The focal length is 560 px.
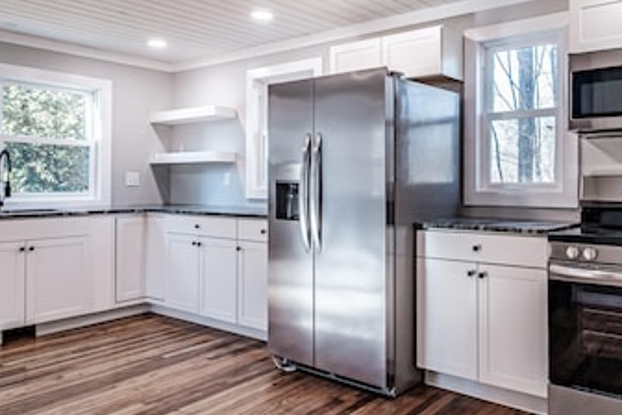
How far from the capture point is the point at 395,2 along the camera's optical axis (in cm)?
364

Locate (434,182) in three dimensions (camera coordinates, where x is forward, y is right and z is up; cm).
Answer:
(336, 77, 16)

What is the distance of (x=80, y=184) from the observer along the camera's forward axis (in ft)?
17.5

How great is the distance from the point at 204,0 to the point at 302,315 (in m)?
2.16

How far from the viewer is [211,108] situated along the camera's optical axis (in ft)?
16.6

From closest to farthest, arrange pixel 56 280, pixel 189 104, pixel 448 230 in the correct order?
pixel 448 230
pixel 56 280
pixel 189 104

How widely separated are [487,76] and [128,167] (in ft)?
11.5

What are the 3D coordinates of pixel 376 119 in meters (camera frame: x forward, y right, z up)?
(3.04, 0.37, 0.49)

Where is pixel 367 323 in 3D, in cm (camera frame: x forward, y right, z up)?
(317, 33, -65)

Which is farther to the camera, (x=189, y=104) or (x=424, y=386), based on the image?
(x=189, y=104)

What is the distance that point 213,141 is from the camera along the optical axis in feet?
17.7

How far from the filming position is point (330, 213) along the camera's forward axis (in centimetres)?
332

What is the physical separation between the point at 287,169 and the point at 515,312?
5.32 ft

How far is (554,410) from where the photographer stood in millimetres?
2603

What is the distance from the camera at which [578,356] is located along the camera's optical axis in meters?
2.51

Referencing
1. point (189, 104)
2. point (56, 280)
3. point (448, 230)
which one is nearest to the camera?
point (448, 230)

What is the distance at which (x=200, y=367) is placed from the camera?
3724mm

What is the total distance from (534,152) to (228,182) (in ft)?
9.43

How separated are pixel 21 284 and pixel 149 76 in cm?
227

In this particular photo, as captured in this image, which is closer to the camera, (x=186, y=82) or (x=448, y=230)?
(x=448, y=230)

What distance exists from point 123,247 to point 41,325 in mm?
819

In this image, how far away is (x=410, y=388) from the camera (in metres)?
3.24

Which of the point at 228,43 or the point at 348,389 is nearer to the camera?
the point at 348,389
